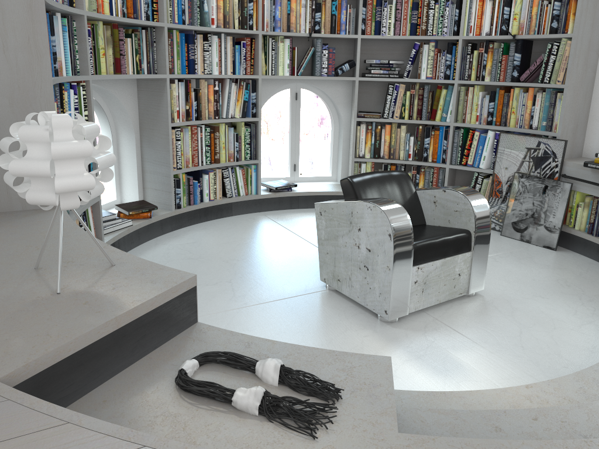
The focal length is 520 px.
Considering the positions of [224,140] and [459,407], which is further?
[224,140]

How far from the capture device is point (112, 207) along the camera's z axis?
439cm

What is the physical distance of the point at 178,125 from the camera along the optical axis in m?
4.23

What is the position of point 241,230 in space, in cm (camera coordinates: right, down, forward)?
(-49, 18, 445)

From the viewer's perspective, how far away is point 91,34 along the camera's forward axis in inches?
131

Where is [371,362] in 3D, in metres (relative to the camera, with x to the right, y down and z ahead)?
(0.22, 0.46, 1.55)

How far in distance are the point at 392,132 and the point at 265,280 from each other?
2286 millimetres

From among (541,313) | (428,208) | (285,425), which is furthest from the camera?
(428,208)

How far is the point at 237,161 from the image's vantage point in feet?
15.6

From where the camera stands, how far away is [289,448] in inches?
47.0

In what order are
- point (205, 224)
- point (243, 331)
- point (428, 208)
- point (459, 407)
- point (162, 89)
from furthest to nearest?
1. point (205, 224)
2. point (162, 89)
3. point (428, 208)
4. point (243, 331)
5. point (459, 407)

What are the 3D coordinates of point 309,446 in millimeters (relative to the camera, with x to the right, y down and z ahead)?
(24, 550, 1201)

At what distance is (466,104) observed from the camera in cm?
474

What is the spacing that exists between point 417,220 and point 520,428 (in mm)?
1939

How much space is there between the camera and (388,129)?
4994mm

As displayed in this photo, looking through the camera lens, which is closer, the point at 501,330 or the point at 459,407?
the point at 459,407

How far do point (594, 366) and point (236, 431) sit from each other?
1.69 meters

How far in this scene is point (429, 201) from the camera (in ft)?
11.1

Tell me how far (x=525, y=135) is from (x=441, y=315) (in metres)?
2.11

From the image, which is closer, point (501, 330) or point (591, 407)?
point (591, 407)

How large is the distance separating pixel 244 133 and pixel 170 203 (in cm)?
98

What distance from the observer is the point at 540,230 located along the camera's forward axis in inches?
166

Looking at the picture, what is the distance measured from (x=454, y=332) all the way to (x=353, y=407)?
163 centimetres
